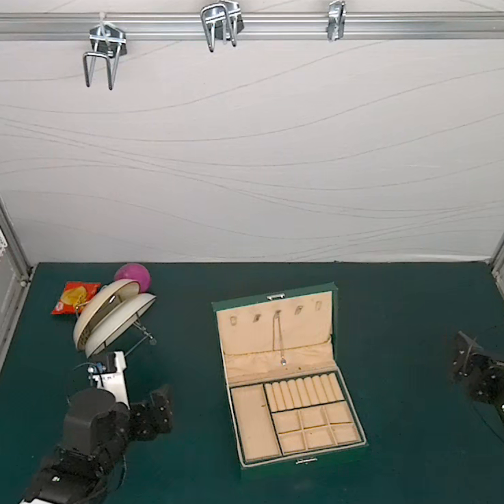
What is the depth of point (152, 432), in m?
0.750
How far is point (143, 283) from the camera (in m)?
1.148
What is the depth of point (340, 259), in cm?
127.9
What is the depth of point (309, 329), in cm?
95.1
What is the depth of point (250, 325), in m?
0.927
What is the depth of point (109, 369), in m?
0.718
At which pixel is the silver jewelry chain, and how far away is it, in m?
(284, 364), 0.965 m
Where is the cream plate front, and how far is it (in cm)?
(135, 310), 91.4 cm
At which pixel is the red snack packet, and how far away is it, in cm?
(74, 296), 114.8 cm
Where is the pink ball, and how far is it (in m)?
(136, 272), 1.145 m
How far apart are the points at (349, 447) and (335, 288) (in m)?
0.283
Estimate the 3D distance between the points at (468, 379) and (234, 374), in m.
0.432
